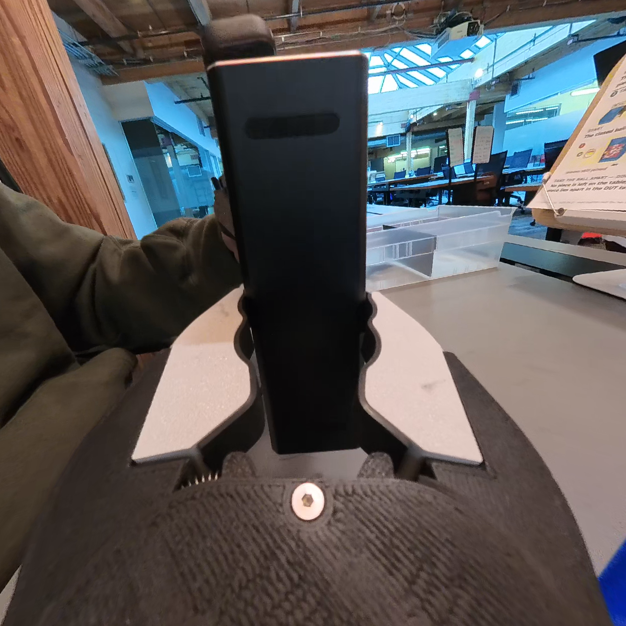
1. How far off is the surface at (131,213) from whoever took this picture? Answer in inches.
Close to 178.9 inches.
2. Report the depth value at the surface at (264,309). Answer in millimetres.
About 113 millimetres from the camera.
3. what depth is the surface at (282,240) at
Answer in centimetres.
10.1 centimetres.
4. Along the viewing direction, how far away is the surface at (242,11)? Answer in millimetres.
Approximately 3955 millimetres.
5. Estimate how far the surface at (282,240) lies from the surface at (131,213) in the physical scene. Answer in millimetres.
Roughly 5649 millimetres.
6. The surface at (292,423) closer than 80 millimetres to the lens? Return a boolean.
False
